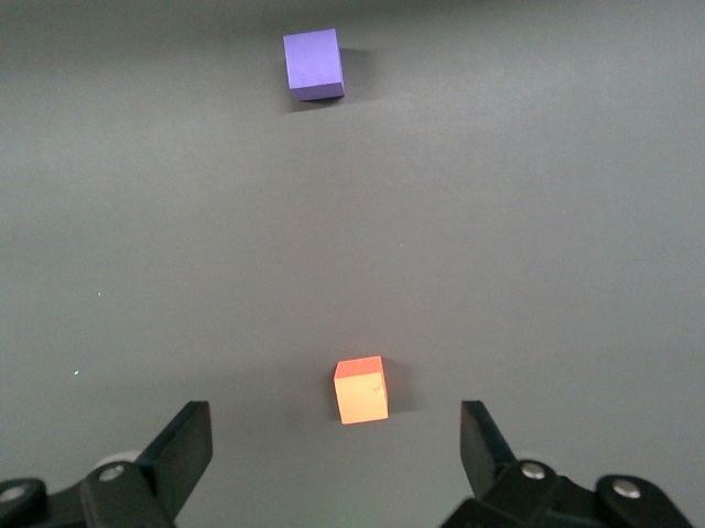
Measured from the camera, the surface at <557, 248> is 563mm away.
The distance separating the surface at <169, 461> and the surface at <557, 248> is roughly 553mm.
In the real scene, the surface at <376, 183> and the surface at <655, 510> are separated by 502mm, point to point.
The distance between the lens and the surface at <60, 333> is 613mm.
The offset in depth of the surface at <588, 184> relative to the surface at <655, 510> is 461mm.
